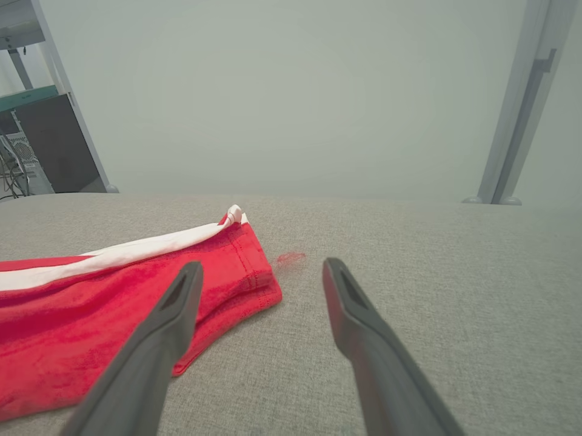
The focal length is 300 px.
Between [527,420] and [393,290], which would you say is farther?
[393,290]

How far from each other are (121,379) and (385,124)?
0.658 meters

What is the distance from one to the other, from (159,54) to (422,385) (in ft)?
2.567

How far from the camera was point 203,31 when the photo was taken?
61.8cm

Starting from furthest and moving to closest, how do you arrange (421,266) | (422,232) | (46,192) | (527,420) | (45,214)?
(46,192) > (45,214) > (422,232) > (421,266) > (527,420)

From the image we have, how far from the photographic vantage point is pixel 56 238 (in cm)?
33.1

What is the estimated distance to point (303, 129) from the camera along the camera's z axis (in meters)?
0.675

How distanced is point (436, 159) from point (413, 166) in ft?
0.140

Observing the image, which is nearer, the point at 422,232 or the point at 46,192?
the point at 422,232

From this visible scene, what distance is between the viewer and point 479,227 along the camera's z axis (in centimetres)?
31.5

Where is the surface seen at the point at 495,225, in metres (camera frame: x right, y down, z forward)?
(0.204, 0.008, 0.319)

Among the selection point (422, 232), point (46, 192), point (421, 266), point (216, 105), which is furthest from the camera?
point (46, 192)

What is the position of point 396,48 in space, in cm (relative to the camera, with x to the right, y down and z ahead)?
(18.5, -30.1, 57.1)

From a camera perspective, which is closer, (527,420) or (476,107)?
(527,420)

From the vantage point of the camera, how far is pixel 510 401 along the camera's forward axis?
0.160m

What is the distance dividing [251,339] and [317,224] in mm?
163

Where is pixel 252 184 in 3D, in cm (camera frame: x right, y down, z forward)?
(-10.1, -8.4, 76.8)

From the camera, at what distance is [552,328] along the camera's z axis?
0.661ft

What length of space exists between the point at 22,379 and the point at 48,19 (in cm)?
87.0

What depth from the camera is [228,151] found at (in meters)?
0.736

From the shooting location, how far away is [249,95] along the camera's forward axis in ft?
2.175

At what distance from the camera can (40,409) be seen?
0.150 m

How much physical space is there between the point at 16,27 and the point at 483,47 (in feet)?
3.933
